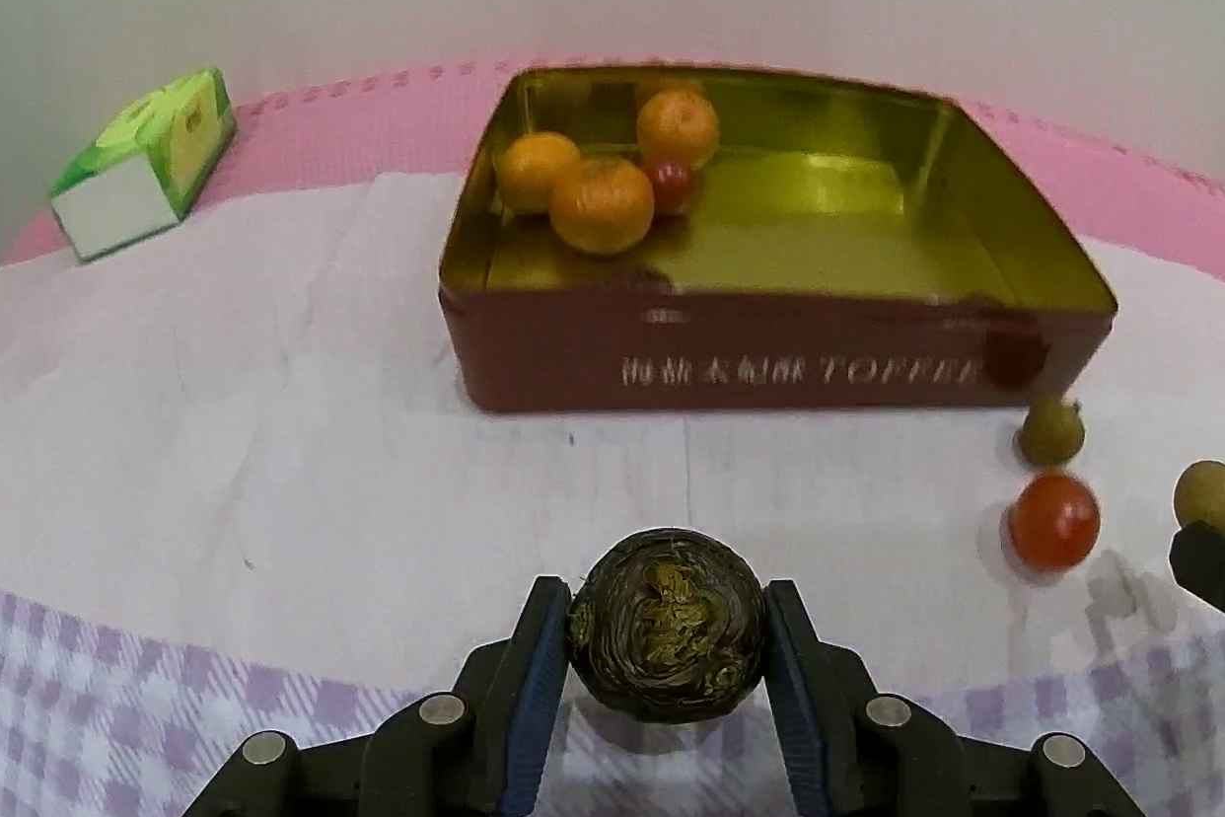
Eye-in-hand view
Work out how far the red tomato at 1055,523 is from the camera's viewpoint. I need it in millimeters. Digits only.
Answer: 154
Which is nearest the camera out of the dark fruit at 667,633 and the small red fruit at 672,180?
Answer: dark fruit
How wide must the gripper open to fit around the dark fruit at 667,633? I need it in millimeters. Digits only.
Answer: 37
